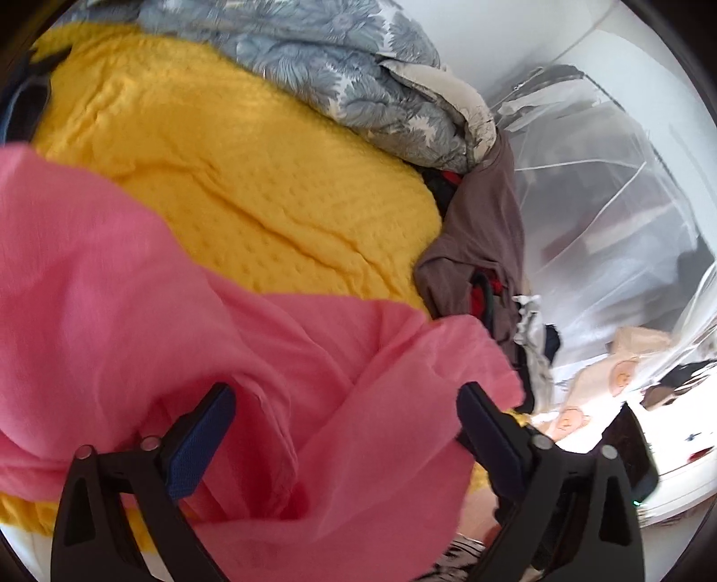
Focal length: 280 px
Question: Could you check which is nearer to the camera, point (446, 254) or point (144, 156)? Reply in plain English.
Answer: Between point (446, 254) and point (144, 156), the one that comes first in depth is point (144, 156).

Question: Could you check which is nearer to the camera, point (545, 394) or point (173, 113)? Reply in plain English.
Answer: Between point (545, 394) and point (173, 113), the one that comes first in depth is point (173, 113).

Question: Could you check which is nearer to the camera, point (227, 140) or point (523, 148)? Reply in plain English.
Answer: Between point (227, 140) and point (523, 148), the one that comes first in depth is point (227, 140).

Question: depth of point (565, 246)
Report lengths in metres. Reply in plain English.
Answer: Along the camera's viewing axis, point (565, 246) is 0.749 m out.

